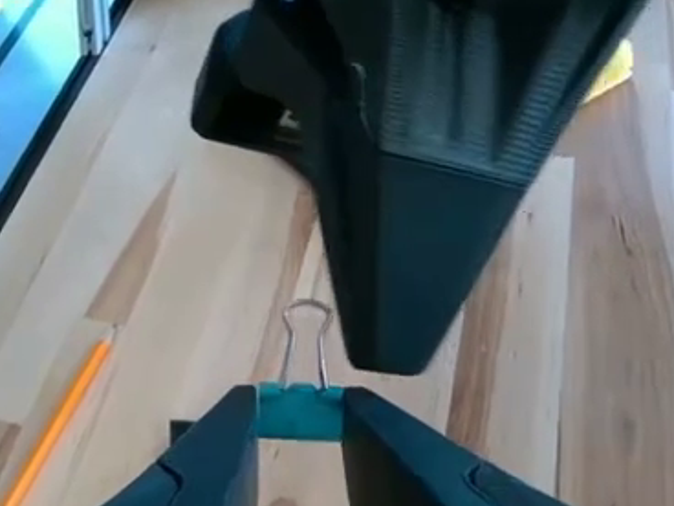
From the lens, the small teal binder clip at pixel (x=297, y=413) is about 10.7 cm away.
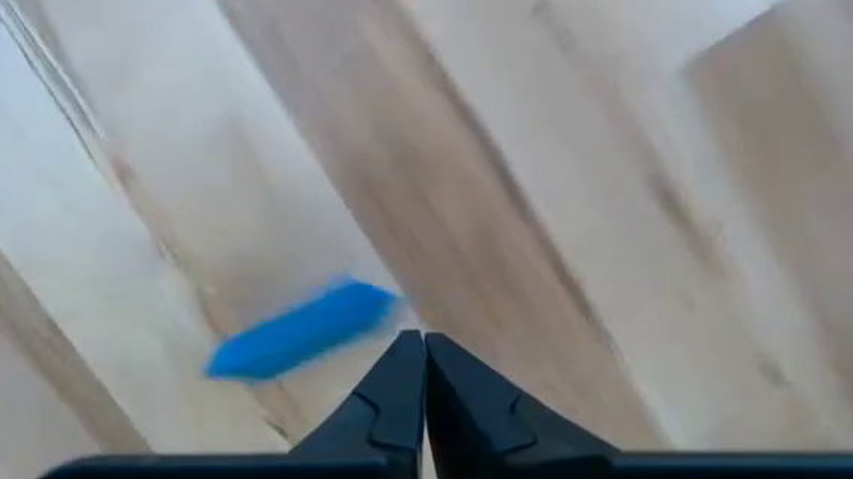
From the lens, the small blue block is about 13.9 cm away.
